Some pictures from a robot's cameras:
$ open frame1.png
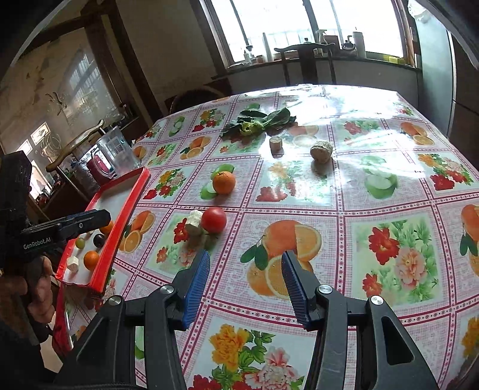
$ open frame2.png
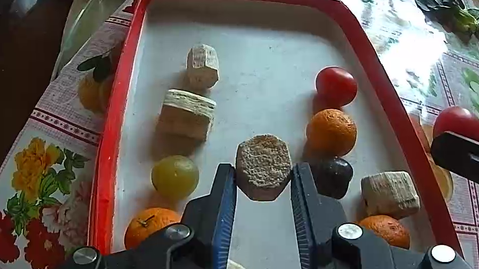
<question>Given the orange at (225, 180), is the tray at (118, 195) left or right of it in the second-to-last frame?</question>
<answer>left</answer>
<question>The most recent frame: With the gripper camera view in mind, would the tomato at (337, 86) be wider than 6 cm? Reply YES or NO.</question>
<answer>NO</answer>
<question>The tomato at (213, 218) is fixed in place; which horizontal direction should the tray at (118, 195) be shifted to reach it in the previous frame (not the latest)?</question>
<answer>right</answer>
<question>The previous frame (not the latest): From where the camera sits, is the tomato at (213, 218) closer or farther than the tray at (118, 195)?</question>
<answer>closer</answer>
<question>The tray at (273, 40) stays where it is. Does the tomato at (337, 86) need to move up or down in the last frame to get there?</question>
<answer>up</answer>
